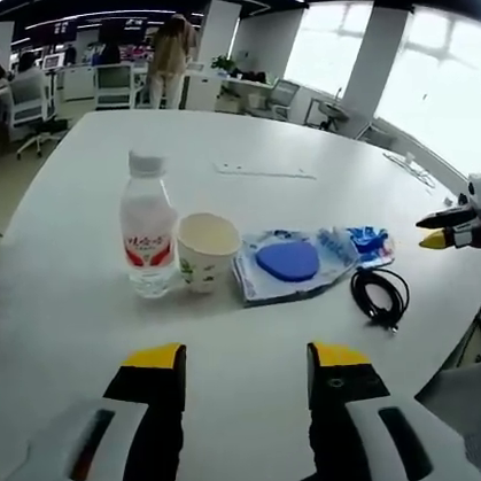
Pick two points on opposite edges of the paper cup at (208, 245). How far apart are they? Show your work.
Real size ~ 9.6 cm
Opposite edges: (208, 212), (208, 292)
Size in the image = 292 - 212 = 80 px
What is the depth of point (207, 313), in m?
0.277
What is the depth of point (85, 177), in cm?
42.1
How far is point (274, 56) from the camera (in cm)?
395.0
